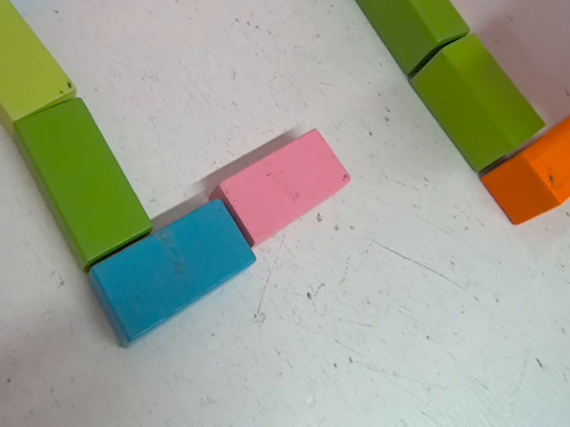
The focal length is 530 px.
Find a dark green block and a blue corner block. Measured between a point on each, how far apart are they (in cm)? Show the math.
Dark green block: at (94, 201), depth ~ 20.0 cm
Blue corner block: at (172, 266), depth ~ 19.8 cm
Gap across the image ~ 3.8 cm
Depth gap = 20.0 - 19.8 = 0.2 cm
Straight-line distance = sqrt(gap across the image**2 + depth gap**2) = sqrt(3.8**2 + 0.2**2) = 3.8 cm
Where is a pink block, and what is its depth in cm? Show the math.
Location: (292, 181)
Edge pixels: (262, 158), (300, 216)
Size in pixels = sqrt((300 - 262)**2 + (216 - 158)**2) = 69 px
True size ~ 2.8 cm
Depth = focal length * true size / size in pixels = 530 * 2.8 / 69 = 21.5 cm
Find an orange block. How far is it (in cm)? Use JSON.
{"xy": [537, 178], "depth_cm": 26.2}
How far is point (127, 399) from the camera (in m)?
0.190
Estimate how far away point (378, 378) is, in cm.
22.2
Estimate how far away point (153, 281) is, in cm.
19.4
